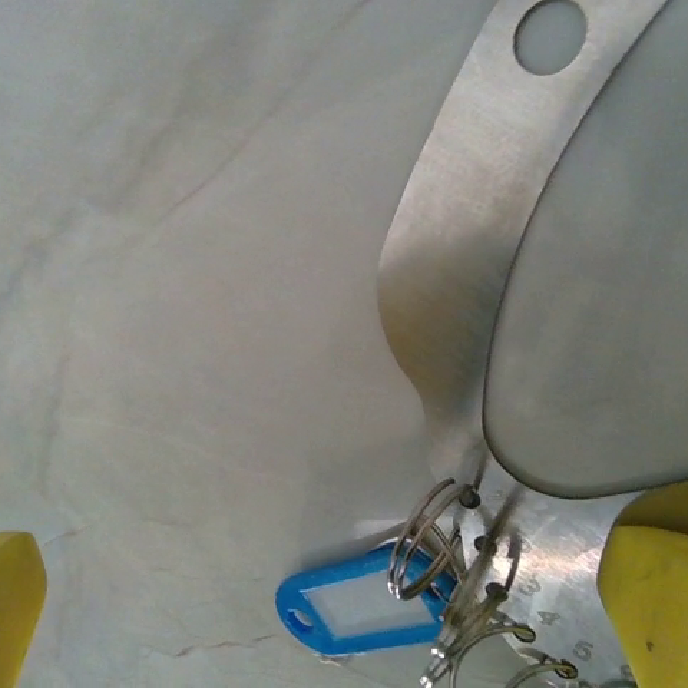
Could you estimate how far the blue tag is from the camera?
Approx. 0.134 metres.
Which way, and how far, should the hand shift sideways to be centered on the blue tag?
0.004 metres right.
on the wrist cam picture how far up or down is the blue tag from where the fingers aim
0.043 metres down.
